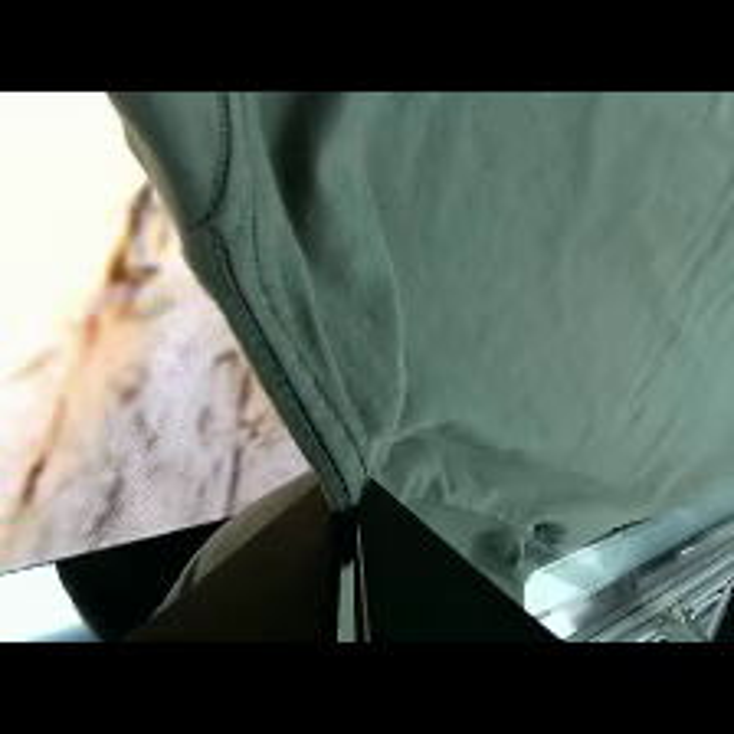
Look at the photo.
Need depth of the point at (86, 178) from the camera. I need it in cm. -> Estimated at 21.4 cm.
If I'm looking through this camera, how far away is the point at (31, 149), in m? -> Estimated at 0.204 m.
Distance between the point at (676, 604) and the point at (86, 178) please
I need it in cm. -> My estimate is 55.7 cm.
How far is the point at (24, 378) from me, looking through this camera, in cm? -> Approximately 23.0 cm.
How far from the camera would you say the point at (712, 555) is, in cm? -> Roughly 62.1 cm from the viewpoint.
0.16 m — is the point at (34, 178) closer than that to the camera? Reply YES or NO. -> NO
